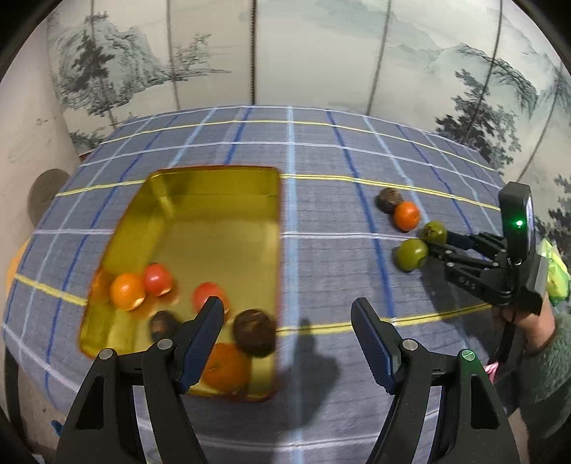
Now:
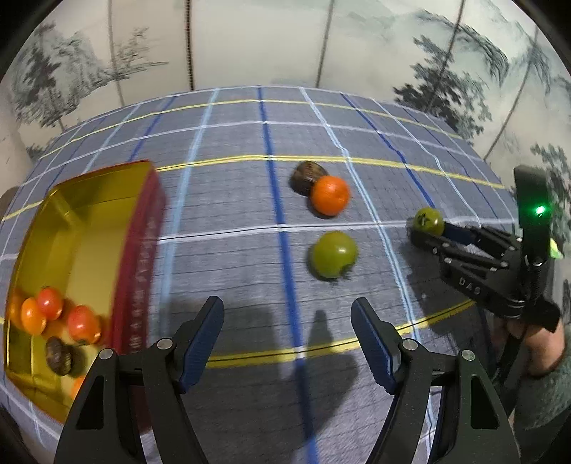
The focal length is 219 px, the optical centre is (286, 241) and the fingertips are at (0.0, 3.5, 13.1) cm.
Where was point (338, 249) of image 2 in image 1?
[416, 249]
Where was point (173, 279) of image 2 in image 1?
[299, 266]
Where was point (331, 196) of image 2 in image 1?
[409, 217]
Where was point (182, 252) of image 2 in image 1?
[304, 246]
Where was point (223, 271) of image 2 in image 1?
[339, 263]
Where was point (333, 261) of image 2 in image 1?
[416, 259]
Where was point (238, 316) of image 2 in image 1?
[352, 295]
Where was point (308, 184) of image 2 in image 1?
[392, 206]
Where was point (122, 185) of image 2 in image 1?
[233, 182]
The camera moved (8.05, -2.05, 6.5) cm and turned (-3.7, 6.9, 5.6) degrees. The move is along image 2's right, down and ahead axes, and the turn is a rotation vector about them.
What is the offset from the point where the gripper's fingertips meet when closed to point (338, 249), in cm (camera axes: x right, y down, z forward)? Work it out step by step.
Same point in image 1: (416, 249)
Lens distortion: too large to triangulate
Estimated depth: about 15.5 cm
Right of the camera = (x - centre x) * depth / focal length = (338 - 286) * 15.5 / 219 = 3.7 cm
Down from the camera = (y - centre y) * depth / focal length = (249 - 241) * 15.5 / 219 = 0.6 cm
Offset = (right, down, depth) - fingertips = (3.7, 0.6, 15.5) - (0.0, 3.5, 13.1) = (3.7, -2.9, 2.4) cm
Between the fingers? no
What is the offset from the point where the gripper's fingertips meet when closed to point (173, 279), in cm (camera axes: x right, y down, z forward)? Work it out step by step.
Same point in image 1: (299, 266)
Lens distortion: too large to triangulate
Estimated depth: about 16.1 cm
Right of the camera: about -9.2 cm
Down from the camera: about 3.1 cm
Offset = (right, down, depth) - fingertips = (-9.2, 3.1, 16.1) - (0.0, 3.5, 13.1) = (-9.2, -0.4, 3.0) cm
Between the fingers? no
